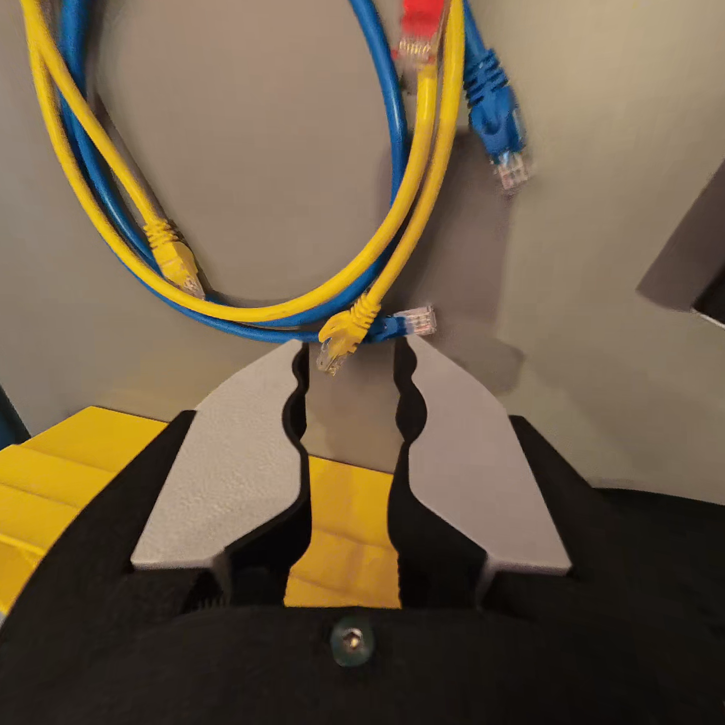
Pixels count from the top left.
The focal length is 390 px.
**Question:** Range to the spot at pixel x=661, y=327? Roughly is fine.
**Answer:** 6in

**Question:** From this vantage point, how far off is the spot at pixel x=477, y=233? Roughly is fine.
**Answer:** 6in

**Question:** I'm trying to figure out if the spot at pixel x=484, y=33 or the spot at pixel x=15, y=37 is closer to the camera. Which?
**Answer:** The spot at pixel x=484, y=33

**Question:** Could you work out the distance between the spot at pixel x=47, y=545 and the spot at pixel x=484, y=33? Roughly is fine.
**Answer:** 10in

